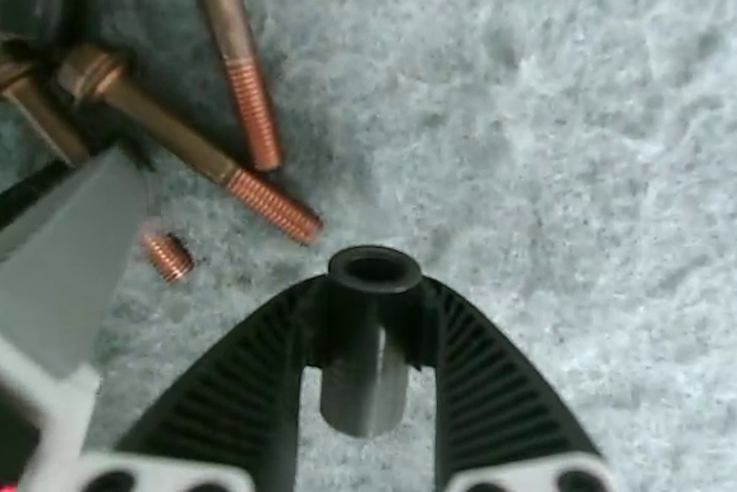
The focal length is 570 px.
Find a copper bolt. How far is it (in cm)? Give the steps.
Location: (92, 73)
Edges: (66, 57), (320, 220)
Size in pixels = √((320 - 66)² + (220 - 57)²) = 302 px
Physical size ≈ 7.4 cm
Distance from the camera = focal length × physical size / size in pixels = 570 × 7.4 / 302 = 14.0 cm
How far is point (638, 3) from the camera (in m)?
0.14
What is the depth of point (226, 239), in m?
0.16
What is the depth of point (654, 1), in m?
0.14
